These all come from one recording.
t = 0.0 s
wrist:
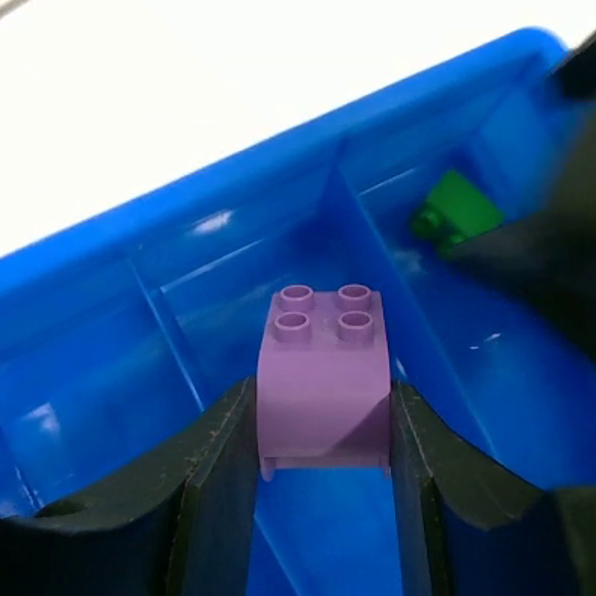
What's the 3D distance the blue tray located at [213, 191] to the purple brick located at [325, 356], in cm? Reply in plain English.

From the blue tray located at [213, 191] to the purple brick located at [325, 356] it is 7.7 cm.

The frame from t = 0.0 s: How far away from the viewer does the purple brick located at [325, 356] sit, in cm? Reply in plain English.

Along the camera's viewing axis, the purple brick located at [325, 356] is 14.2 cm out.

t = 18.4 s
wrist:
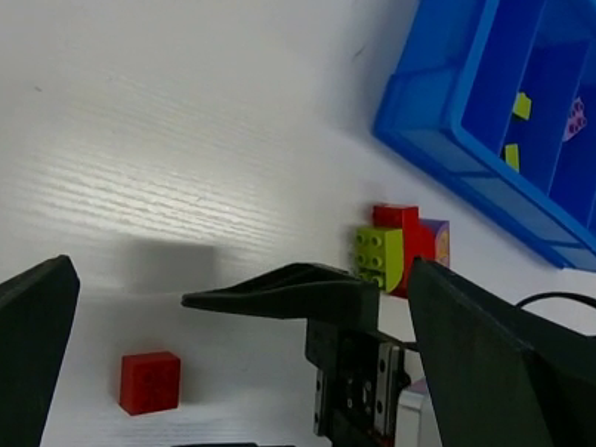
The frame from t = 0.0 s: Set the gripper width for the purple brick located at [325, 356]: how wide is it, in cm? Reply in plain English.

A grasp on the purple brick located at [325, 356] requires a jaw opening of about 3.1 cm.

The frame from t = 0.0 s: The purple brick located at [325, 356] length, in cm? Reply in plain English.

The real-world length of the purple brick located at [325, 356] comes to approximately 4.7 cm.

